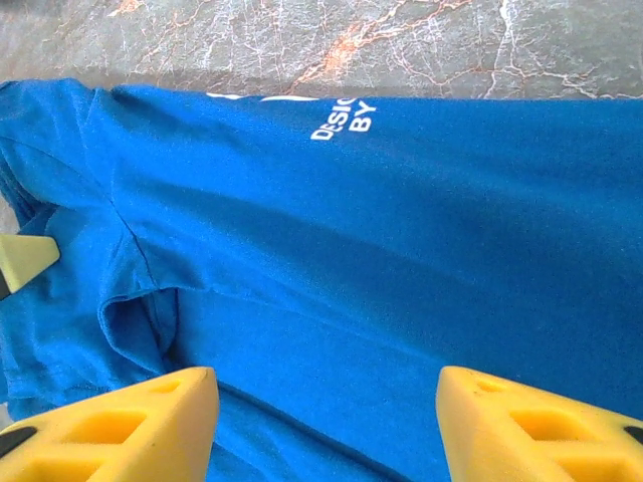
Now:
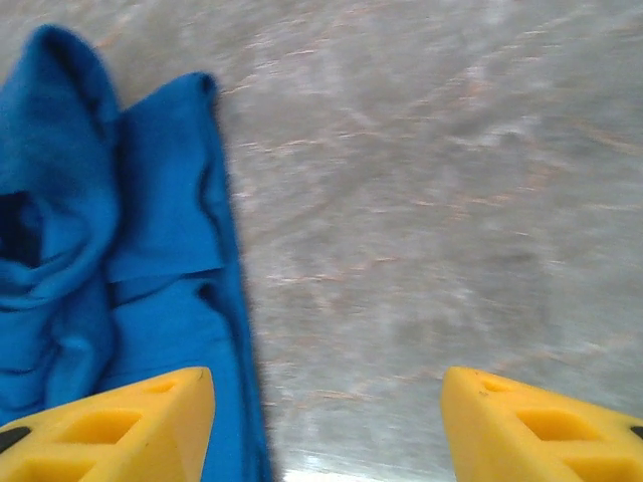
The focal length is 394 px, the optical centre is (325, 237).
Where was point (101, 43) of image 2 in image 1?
out of view
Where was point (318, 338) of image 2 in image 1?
hidden
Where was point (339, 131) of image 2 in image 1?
out of view
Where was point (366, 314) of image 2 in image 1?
out of view
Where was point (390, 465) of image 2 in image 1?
out of view
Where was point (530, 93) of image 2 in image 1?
out of view
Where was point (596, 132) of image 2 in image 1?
out of view
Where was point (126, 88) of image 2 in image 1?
out of view
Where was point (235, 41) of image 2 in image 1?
out of view
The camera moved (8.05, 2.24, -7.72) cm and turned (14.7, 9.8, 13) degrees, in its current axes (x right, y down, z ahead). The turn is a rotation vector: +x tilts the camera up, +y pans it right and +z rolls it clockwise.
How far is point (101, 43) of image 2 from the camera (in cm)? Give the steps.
Same point in image 1: out of view, so can't triangulate
Estimated depth ≈ 27.5 cm
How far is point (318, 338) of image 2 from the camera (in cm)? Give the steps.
Same point in image 1: hidden, so can't triangulate
Estimated depth ≈ 18.6 cm
